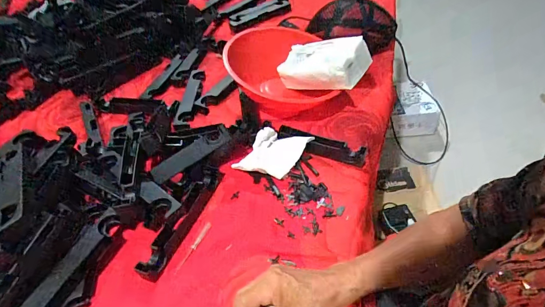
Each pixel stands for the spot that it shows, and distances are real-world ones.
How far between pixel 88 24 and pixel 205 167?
0.62 meters

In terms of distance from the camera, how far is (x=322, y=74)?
0.64m

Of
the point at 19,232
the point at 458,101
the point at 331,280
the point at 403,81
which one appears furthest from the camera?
the point at 458,101

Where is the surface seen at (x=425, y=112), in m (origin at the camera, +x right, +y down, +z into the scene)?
(0.576, -0.156, 1.283)

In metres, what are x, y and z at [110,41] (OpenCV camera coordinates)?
(-0.429, -0.295, 0.899)

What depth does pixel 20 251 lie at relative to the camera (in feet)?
1.38

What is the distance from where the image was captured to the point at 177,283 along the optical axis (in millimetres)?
464

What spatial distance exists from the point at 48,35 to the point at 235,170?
0.71 m

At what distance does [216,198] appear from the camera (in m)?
0.57

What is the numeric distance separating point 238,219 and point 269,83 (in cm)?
35.3

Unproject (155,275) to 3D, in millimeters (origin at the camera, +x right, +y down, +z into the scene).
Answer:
(-161, 169, 470)

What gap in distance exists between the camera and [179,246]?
19.98 inches

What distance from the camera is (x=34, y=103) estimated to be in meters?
0.80

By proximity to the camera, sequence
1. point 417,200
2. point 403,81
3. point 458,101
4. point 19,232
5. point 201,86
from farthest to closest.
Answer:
1. point 458,101
2. point 403,81
3. point 417,200
4. point 201,86
5. point 19,232

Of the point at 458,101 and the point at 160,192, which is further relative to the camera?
the point at 458,101

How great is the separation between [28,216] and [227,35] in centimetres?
75.5

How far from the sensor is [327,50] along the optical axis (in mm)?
633

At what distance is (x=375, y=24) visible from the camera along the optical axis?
820 mm

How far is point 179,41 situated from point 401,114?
834mm

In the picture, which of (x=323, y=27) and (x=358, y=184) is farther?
(x=323, y=27)

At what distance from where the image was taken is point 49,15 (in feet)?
3.03

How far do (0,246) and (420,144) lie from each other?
4.353 ft

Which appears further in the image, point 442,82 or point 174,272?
point 442,82
